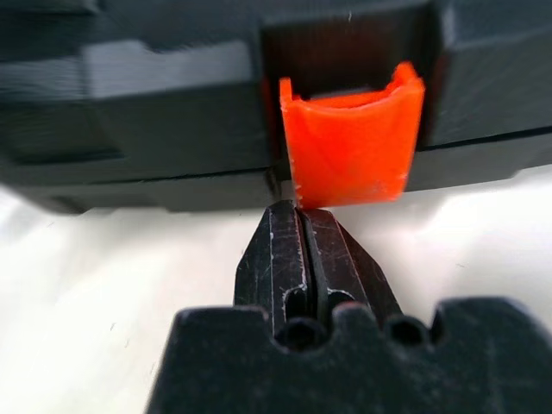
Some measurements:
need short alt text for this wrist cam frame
Gripper fingertips at a bright clip on a dark case

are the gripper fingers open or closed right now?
The fingers are closed, with their tips together.

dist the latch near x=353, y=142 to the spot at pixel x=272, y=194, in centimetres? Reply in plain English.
Approximately 3.2 cm.

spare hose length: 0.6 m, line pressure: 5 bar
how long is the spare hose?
0.6 m

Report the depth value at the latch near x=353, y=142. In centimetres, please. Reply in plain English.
Its depth is about 7.7 cm.

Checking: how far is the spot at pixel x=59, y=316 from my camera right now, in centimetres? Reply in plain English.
The spot at pixel x=59, y=316 sits about 11.7 cm away.

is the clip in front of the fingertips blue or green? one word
Orange

